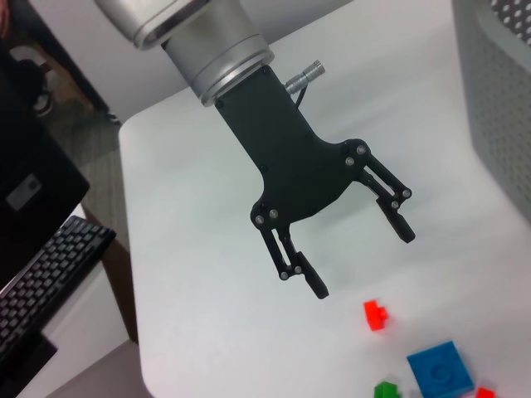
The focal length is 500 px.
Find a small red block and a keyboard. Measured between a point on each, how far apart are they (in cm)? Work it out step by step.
Small red block: pixel (375, 314), depth ~ 35.5 cm
Keyboard: pixel (51, 274), depth ~ 81.3 cm
Offset across the image ~ 42.7 cm
Depth offset = 81.3 - 35.5 = 45.8 cm
Straight-line distance = sqrt(offset across the image**2 + depth offset**2) = sqrt(42.7**2 + 45.8**2) = 62.6 cm
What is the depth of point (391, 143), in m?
0.471
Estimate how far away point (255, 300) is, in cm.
41.7
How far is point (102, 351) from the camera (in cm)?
70.6
